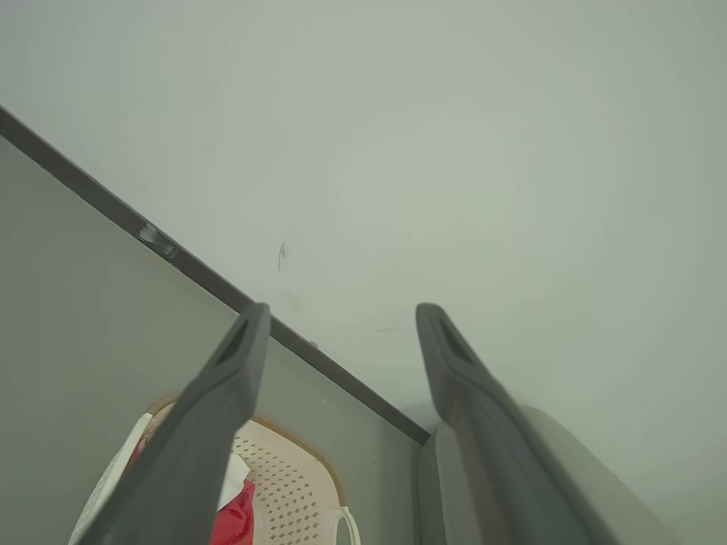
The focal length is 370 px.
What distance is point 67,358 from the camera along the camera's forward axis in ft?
1.52

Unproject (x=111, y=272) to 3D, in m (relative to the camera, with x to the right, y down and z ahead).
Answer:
(-0.406, 0.000, 0.579)

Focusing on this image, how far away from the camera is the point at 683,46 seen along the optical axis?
448 mm

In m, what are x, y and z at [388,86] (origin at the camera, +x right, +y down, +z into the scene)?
(0.033, -0.252, 0.500)

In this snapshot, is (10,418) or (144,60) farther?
(144,60)

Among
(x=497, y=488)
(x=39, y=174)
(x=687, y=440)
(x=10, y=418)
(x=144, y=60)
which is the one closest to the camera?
(x=497, y=488)

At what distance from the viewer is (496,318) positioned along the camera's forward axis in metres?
0.71

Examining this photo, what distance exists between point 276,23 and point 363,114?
16.1 cm

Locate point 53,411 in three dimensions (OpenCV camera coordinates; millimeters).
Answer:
(-368, 166, 420)

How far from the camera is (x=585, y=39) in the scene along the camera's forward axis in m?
0.45

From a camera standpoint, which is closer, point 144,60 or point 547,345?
point 144,60

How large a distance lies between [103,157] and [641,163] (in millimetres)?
826

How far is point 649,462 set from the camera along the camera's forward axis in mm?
945

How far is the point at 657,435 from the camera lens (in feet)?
2.89

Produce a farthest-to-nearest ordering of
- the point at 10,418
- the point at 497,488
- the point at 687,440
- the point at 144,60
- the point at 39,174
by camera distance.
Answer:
the point at 687,440 > the point at 39,174 > the point at 144,60 > the point at 10,418 > the point at 497,488

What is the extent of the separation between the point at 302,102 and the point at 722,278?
75.0cm

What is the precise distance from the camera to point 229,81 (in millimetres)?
507

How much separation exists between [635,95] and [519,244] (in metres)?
0.25

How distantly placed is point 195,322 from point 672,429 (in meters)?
1.07

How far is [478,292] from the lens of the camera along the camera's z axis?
68.5 centimetres

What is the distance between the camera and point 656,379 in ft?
2.54

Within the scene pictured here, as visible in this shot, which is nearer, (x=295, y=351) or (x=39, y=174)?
(x=39, y=174)

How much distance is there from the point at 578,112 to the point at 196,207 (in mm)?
599
